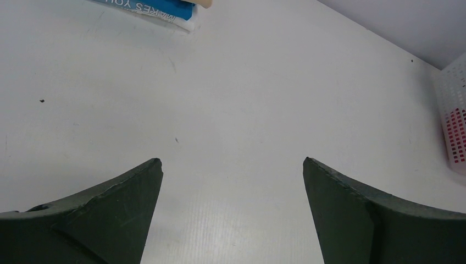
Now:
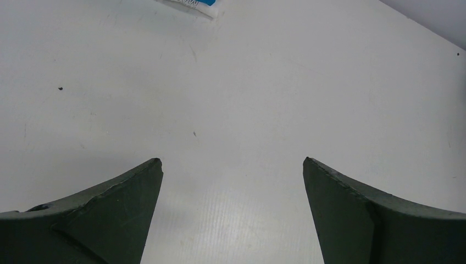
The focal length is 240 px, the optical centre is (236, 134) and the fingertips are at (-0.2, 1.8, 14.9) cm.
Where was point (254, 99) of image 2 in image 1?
[231, 106]
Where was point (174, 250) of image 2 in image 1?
[161, 252]
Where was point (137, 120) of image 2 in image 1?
[119, 129]
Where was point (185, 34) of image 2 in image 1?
[164, 47]
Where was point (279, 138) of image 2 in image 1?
[258, 141]
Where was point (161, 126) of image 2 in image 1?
[143, 134]
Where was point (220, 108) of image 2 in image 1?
[200, 115]
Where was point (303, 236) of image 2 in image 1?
[284, 232]
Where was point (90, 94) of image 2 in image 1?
[73, 106]
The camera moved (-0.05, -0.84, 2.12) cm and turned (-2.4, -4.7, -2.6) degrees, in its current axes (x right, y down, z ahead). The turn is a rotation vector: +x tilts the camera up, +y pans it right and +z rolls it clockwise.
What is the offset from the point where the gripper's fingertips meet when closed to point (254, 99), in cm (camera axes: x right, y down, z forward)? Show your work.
In image 1: (231, 106)
Lens distortion: small
Corrected for the turn = (231, 106) rotated by (2.4, 4.7, 2.6) degrees = (252, 96)
Parallax in y = 96 - 99 = -3 px, too small to triangulate
Depth: about 36.0 cm
Right of the camera = (x - centre x) * depth / focal length = (254 - 236) * 36.0 / 240 = 2.7 cm
Down from the camera = (y - centre y) * depth / focal length = (99 - 134) * 36.0 / 240 = -5.2 cm
Offset = (right, down, depth) - fingertips = (2.7, -5.2, 36.0) - (-0.2, 1.8, 14.9) = (2.9, -7.0, 21.1) cm
Between the fingers? no
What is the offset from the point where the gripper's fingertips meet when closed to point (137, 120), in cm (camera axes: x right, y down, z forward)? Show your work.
In image 1: (119, 129)
Lens distortion: small
Corrected for the turn = (119, 129) rotated by (2.4, 4.7, 2.6) degrees = (143, 115)
Parallax in x = 143 - 137 = 6 px, too small to triangulate
Depth: about 29.6 cm
Right of the camera: about -12.4 cm
Down from the camera: about -1.7 cm
Offset = (right, down, depth) - fingertips = (-12.4, -1.7, 29.6) - (-0.2, 1.8, 14.9) = (-12.2, -3.5, 14.7) cm
Between the fingers? no
